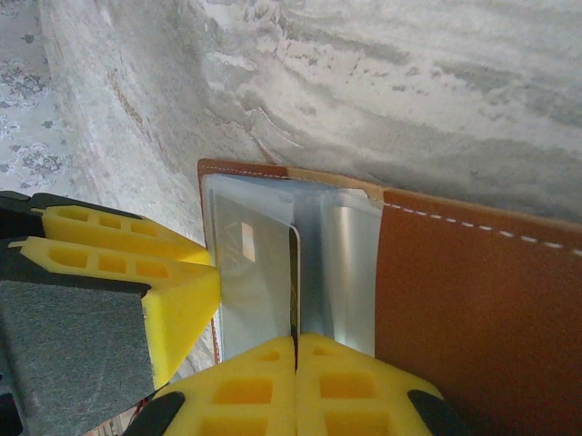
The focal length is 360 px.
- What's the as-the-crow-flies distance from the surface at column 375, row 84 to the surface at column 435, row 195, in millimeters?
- 28 millimeters
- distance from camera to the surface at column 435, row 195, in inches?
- 2.8 inches
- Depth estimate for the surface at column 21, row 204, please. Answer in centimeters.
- 12.1 centimeters
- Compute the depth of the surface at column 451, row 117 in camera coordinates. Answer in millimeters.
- 66 millimeters
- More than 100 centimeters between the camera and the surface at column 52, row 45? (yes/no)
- No
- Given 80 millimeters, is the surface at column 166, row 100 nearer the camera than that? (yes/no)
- No
